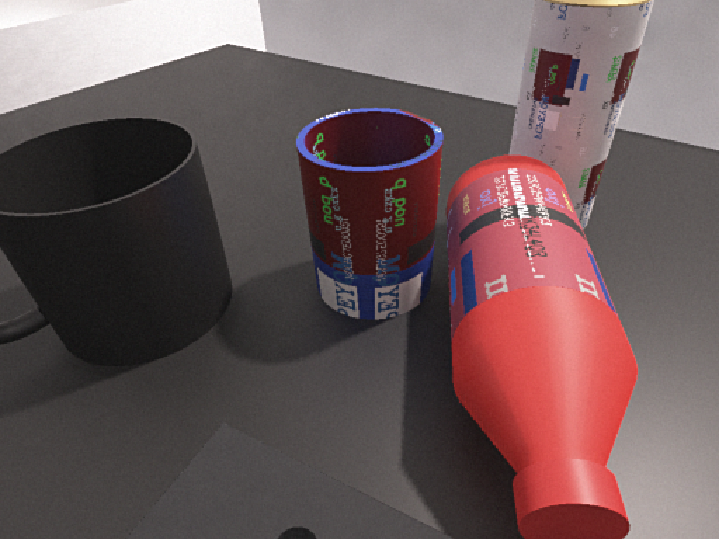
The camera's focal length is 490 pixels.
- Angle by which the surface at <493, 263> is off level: 33°
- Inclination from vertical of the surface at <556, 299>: 89°
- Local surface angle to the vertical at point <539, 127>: 0°
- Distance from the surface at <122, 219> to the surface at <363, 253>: 101 mm
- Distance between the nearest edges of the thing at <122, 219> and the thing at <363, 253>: 45 mm
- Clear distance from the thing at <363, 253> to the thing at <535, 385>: 6 mm
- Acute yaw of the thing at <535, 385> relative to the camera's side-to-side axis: 84°
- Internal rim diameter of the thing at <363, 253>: 60 mm
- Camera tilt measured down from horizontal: 39°
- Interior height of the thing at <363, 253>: 80 mm
